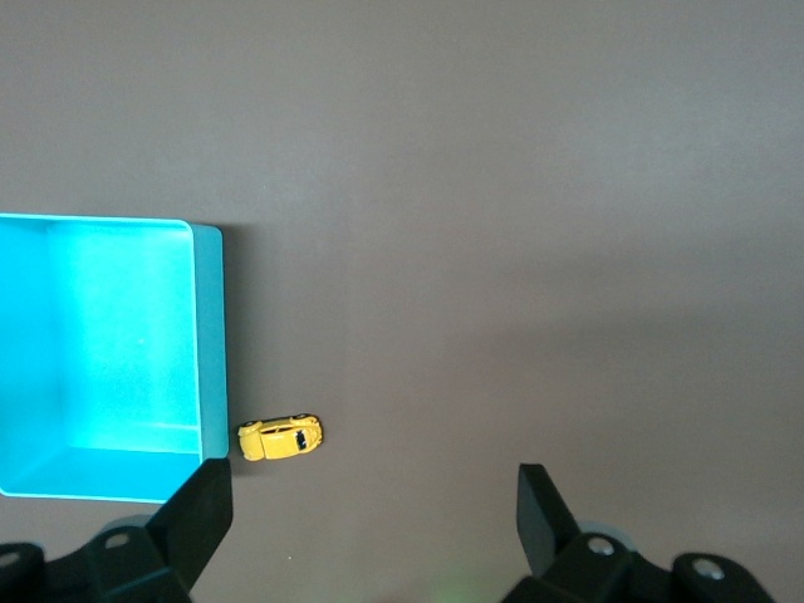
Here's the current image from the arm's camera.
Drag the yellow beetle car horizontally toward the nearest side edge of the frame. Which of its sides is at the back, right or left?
right
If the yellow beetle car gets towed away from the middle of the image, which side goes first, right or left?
left
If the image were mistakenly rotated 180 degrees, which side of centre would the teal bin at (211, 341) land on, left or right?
right
